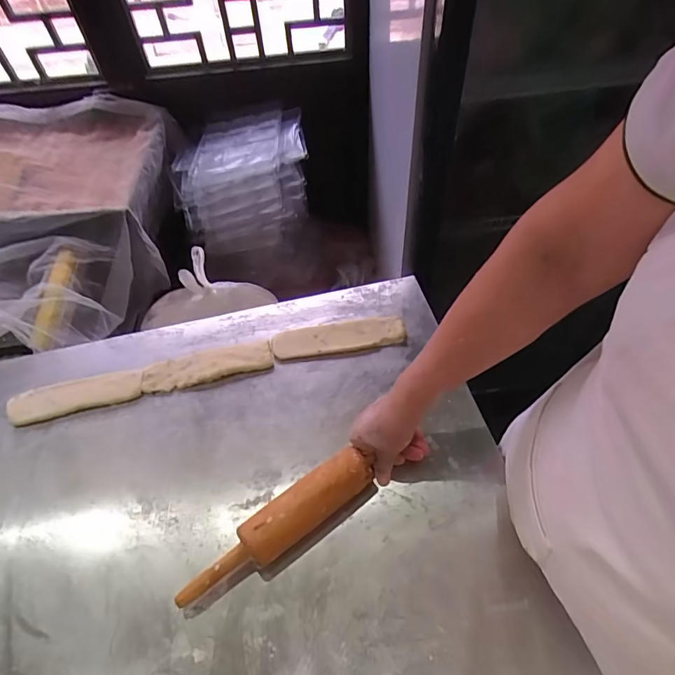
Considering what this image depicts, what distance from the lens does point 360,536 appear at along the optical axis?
0.54m

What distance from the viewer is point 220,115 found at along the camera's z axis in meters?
1.11

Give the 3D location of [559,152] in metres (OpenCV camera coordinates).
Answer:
(0.416, -0.346, 0.829)

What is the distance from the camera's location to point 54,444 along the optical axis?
0.62 meters

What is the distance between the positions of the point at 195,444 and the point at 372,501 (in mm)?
257

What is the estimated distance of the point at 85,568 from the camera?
534 mm

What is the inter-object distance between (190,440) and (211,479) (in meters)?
0.07

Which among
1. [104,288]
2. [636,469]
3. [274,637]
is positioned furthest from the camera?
[104,288]

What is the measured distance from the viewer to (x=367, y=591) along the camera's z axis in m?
0.50

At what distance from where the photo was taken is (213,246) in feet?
3.70

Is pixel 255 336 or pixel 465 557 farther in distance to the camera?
pixel 255 336

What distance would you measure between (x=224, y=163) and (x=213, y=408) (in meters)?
0.66

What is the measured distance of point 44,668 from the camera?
474mm

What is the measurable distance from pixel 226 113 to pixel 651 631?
4.010 ft

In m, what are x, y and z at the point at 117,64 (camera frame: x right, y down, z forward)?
(-0.536, -0.664, 1.076)

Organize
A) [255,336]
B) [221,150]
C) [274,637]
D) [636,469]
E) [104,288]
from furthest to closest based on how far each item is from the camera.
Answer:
[221,150] → [104,288] → [255,336] → [274,637] → [636,469]

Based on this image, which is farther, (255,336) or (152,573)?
(255,336)

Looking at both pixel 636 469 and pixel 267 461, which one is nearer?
pixel 636 469

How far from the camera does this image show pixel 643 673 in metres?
0.34

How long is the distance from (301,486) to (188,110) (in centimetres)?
101.2

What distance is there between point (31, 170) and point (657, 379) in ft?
4.04

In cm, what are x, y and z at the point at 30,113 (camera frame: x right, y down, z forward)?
(-75.4, -55.1, 108.6)

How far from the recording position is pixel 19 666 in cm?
47.5
